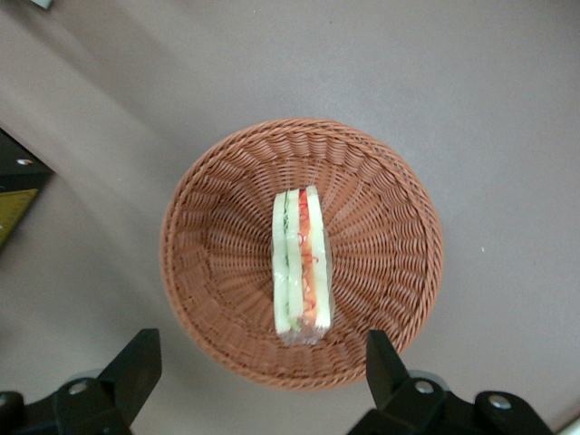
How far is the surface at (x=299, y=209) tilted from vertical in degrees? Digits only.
44
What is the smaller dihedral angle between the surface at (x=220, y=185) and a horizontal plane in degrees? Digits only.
61
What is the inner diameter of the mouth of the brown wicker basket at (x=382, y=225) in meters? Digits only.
0.275
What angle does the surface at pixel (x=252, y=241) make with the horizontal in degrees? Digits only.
4
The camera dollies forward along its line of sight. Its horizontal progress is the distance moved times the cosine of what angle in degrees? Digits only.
79
